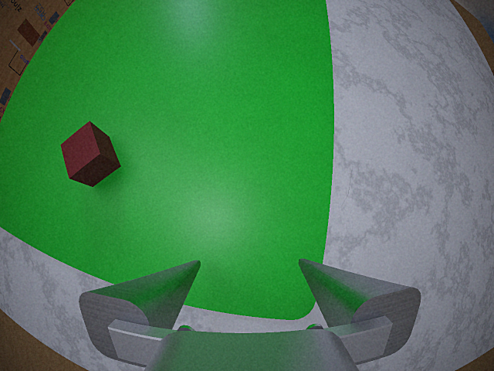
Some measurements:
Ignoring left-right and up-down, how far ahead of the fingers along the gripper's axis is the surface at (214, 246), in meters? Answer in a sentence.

To be level with the surface at (214, 246), the gripper must still advance 0.015 metres.

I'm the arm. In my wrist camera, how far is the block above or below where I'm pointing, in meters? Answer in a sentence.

The TCP, moving up or down in the tool frame to center on the block, needs to go 0.068 metres up.

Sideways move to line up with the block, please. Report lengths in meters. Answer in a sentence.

In the left-right direction, the block is displaced from the claw by 0.107 metres to the left.

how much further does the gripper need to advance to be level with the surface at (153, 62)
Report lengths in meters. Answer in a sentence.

Depth-wise, along the approach, the surface at (153, 62) lies in front of the fingers by 0.045 metres.

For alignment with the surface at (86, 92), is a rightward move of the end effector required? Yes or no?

No.

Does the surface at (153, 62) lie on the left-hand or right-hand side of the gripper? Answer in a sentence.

Compared with the jaws, the surface at (153, 62) is off to the left.

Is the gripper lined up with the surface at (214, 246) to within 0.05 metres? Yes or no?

Yes.

